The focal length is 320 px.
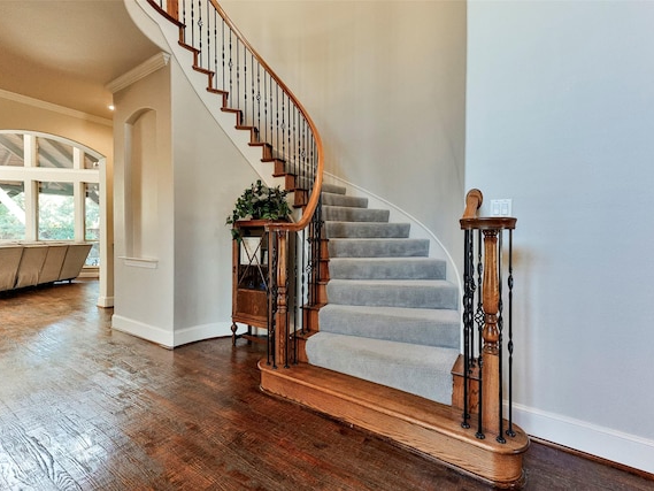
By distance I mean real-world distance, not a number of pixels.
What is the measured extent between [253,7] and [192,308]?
4183 millimetres

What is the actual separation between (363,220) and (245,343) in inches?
72.4

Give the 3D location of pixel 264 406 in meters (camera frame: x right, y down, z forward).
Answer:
(-0.39, 1.03, 2.06)

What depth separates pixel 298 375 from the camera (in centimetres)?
211

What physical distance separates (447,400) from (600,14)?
2108mm

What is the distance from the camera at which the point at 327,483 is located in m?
1.40

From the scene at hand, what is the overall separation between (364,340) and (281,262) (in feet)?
2.61

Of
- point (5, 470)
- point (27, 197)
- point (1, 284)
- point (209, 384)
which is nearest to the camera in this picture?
point (5, 470)

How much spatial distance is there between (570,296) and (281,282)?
1694mm

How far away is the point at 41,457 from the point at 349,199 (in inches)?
125

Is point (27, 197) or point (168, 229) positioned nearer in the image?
point (168, 229)

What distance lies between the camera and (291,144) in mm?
4401

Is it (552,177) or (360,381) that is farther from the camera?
(360,381)

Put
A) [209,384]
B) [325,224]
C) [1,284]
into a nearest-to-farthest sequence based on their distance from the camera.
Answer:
[209,384] → [325,224] → [1,284]

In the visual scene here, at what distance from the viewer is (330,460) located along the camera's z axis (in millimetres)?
1554

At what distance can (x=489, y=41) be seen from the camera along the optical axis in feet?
6.04

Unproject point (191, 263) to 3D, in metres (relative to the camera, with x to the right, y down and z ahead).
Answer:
(-1.39, 0.19, 3.32)

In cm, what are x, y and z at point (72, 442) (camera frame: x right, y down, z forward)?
(-132, 102, 169)

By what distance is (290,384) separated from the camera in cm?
211

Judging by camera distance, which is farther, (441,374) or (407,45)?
(407,45)

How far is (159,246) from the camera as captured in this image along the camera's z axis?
3.36 meters

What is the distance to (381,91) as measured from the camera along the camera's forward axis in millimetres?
3852

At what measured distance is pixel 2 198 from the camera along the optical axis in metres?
7.64
